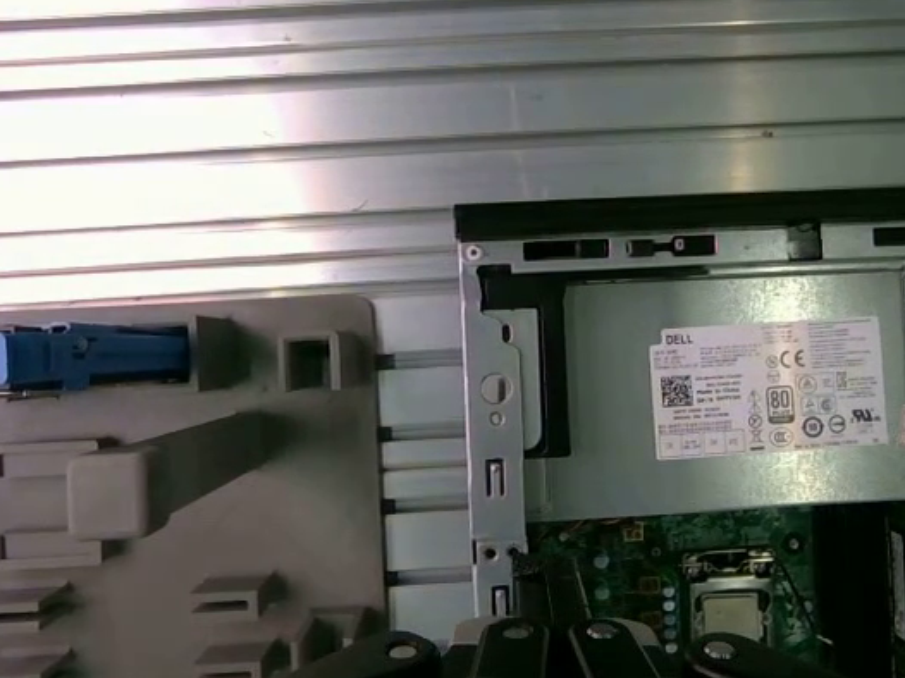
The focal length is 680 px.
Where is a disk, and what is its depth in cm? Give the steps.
Location: (85, 357)
Endpoints: (88, 324), (93, 386)
Size in pixels = √((93 − 88)² + (386 − 324)²) = 62 px
True size ≈ 2.4 cm
Distance = focal length × true size / size in pixels = 680 × 2.4 / 62 = 26.3 cm
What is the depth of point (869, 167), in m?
0.387
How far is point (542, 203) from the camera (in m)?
0.211
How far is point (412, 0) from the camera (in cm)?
38.5
